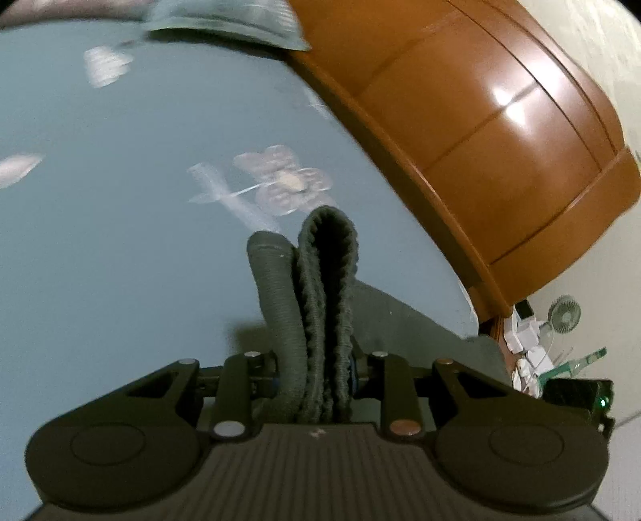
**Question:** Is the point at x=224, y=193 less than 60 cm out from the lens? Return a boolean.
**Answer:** true

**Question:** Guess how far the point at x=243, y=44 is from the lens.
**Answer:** approx. 59.8 cm

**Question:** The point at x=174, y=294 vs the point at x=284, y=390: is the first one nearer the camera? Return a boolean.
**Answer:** false

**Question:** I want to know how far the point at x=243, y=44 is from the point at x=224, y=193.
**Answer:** approx. 58.3 cm

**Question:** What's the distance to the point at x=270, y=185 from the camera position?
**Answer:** approx. 37.5 cm

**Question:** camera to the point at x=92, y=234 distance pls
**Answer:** approx. 19.6 cm

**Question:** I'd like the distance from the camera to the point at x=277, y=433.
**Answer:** approx. 6.1 cm

